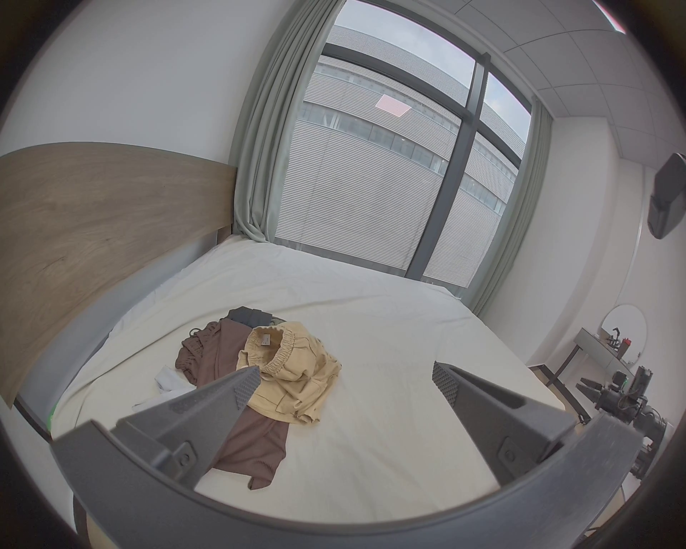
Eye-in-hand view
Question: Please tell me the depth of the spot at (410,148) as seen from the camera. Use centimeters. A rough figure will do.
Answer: Approx. 126 centimeters

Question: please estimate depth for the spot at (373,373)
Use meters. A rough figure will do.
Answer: Approx. 0.54 meters

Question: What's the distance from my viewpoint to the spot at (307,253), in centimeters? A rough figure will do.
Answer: Approx. 137 centimeters

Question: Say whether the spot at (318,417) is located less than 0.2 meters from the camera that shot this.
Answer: No

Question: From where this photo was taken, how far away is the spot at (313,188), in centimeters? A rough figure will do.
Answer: Approx. 128 centimeters

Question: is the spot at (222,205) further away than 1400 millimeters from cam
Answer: No

